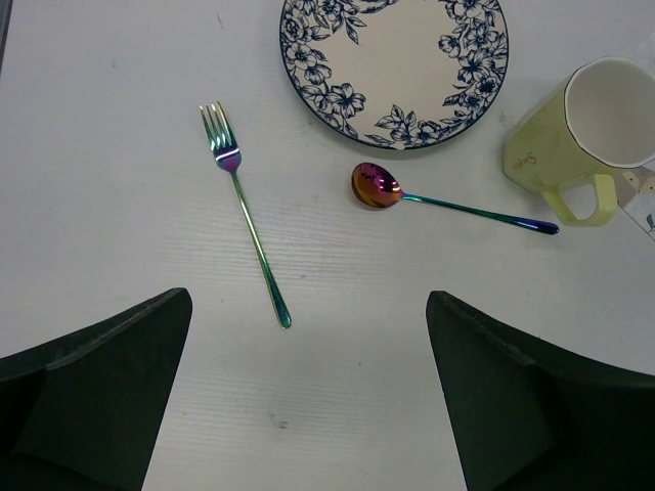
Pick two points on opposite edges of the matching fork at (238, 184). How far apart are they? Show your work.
True size ≈ 21.7 cm
Edges: (208, 105), (291, 324)
Size in pixels = √((291 − 208)² + (324 − 105)²) = 234 px
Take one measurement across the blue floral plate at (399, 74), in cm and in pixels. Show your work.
True size ≈ 20.3 cm
Edges: (288, 74), (505, 74)
Size in pixels = 505 − 288 = 217 px
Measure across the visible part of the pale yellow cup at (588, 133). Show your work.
True size ≈ 7.5 cm
Edges: (547, 99), (630, 168)
Size in pixels = √((630 − 547)² + (168 − 99)²) = 108 px
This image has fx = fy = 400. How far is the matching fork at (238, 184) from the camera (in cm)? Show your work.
Depth = focal length × true size ÷ size in pixels = 400 × 21.7 ÷ 234 = 37.1 cm
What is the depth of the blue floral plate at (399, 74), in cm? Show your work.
Depth = focal length × true size ÷ size in pixels = 400 × 20.3 ÷ 217 = 37.4 cm
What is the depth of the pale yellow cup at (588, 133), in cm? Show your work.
Depth = focal length × true size ÷ size in pixels = 400 × 7.5 ÷ 108 = 27.8 cm
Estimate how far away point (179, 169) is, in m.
0.364
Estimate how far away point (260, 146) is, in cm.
37.1
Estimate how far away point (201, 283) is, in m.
0.354
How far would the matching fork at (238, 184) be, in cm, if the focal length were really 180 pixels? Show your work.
Depth = focal length × true size ÷ size in pixels = 180 × 21.7 ÷ 234 = 16.7 cm
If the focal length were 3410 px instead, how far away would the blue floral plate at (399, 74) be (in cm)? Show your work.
Depth = focal length × true size ÷ size in pixels = 3410 × 20.3 ÷ 217 = 319.0 cm
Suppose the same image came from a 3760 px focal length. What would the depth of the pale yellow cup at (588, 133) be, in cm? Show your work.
Depth = focal length × true size ÷ size in pixels = 3760 × 7.5 ÷ 108 = 261.1 cm
